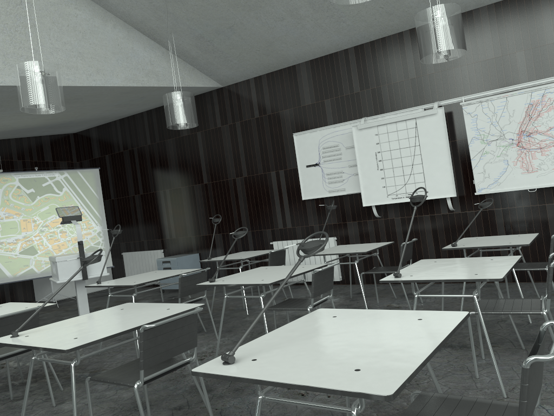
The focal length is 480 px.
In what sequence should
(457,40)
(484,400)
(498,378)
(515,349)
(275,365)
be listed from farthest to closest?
(457,40), (515,349), (498,378), (484,400), (275,365)

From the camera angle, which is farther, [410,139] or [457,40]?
[410,139]

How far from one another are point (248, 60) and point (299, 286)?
3.41 meters

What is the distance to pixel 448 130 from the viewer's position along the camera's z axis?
5918mm

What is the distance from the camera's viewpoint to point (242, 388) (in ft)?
10.6

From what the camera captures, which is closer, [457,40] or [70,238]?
[457,40]

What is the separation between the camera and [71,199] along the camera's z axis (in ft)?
27.3

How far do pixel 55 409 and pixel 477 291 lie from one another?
282 cm

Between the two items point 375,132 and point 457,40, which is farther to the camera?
point 375,132

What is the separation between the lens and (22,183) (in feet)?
26.1

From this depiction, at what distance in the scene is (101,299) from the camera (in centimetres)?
820

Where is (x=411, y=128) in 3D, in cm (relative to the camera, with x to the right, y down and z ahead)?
(167, -98, 594)

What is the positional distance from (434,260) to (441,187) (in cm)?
247

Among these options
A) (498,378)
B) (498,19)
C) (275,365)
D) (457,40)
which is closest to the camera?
(275,365)

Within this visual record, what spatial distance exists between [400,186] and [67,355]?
4206 mm

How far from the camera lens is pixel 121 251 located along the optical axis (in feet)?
30.9

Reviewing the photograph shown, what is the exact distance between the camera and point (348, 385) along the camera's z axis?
1314mm

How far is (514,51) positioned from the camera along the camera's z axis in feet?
18.0

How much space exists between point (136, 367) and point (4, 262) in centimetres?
628

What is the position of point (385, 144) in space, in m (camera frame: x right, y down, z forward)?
(1.39, -0.81, 6.13)

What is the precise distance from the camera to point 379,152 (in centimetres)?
618

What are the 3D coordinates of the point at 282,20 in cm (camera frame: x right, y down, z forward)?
(7, -239, 611)

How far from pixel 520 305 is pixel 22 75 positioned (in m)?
4.12
